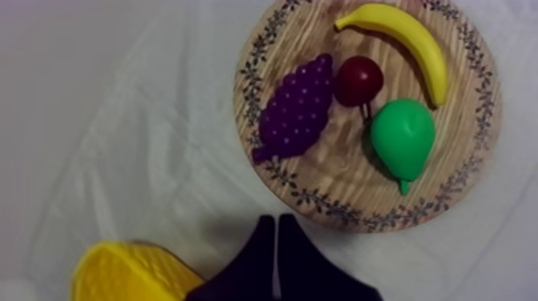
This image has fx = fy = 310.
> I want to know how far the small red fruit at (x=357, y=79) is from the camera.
30.8 centimetres.
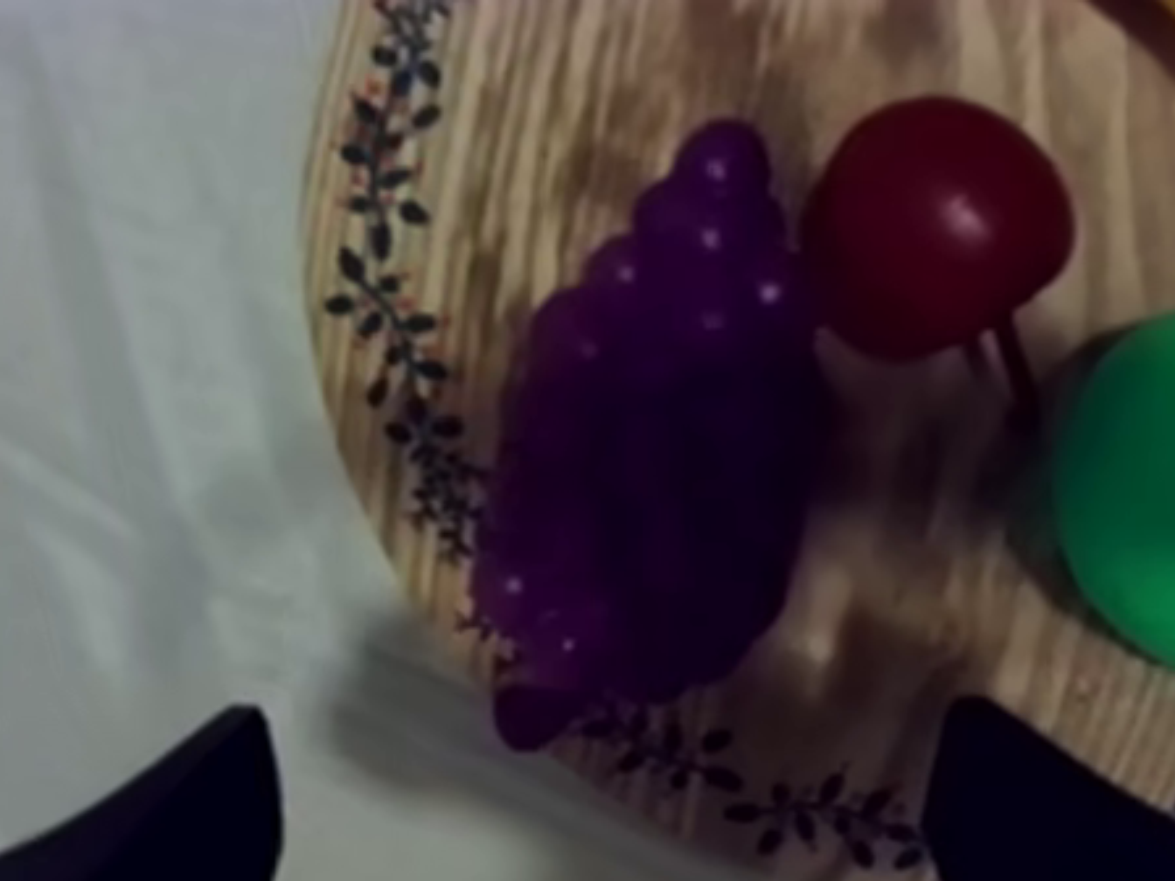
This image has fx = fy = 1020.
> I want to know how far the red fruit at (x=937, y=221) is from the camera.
16.9 centimetres.
